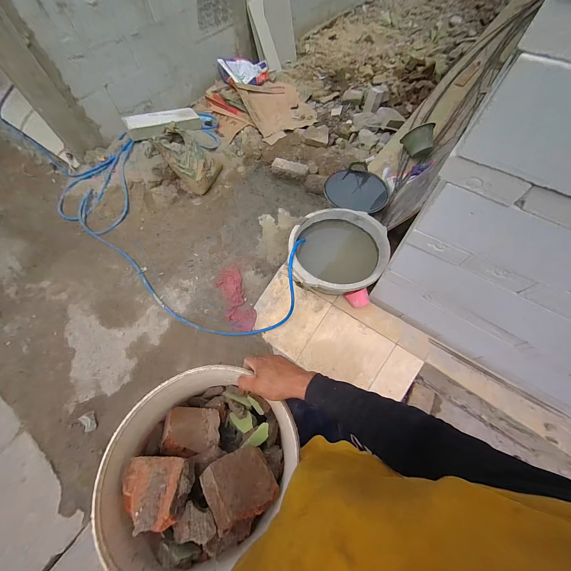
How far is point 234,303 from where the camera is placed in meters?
1.555

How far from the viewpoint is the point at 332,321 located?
1400 mm

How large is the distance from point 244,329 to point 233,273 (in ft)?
1.391

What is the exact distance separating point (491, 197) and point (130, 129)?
2.564 metres

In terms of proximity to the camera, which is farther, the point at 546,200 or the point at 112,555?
the point at 546,200

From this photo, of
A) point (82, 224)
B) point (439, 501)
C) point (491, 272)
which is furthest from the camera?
point (82, 224)

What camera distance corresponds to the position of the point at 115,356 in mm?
1413

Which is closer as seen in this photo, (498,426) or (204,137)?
(498,426)

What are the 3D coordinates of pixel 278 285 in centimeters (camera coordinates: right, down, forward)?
(-4.4, 0.3, 148.6)

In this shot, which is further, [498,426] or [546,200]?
[498,426]

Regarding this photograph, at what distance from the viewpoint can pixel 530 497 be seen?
0.153 metres

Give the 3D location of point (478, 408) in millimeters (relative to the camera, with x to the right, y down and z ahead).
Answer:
(985, 626, 1237)

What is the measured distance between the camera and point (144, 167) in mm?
2010

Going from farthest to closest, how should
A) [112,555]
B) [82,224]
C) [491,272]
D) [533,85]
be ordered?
[82,224], [491,272], [533,85], [112,555]

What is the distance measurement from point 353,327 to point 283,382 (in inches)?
40.13

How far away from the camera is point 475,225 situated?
74.1cm

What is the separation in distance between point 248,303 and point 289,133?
174.2cm

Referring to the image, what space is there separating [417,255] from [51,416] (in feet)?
6.356

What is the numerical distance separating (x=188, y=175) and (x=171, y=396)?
195.5cm

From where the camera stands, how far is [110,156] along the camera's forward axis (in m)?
2.081

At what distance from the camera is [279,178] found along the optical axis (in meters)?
2.117

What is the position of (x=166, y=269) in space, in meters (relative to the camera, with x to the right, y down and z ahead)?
(-0.844, -0.112, 1.714)

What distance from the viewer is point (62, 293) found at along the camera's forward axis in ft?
5.224
